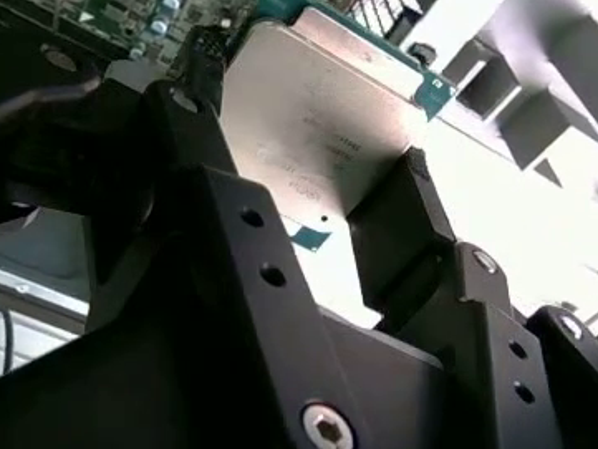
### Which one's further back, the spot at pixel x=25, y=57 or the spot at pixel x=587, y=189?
spot at pixel x=587, y=189

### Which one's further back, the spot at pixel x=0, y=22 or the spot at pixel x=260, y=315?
spot at pixel x=0, y=22

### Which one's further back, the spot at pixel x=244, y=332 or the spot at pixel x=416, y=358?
spot at pixel x=416, y=358

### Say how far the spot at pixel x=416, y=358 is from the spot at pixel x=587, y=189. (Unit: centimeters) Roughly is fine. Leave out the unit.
39

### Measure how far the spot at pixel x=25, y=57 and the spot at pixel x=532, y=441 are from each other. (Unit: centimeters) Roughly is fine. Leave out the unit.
9

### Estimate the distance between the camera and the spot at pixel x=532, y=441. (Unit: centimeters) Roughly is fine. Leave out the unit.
9

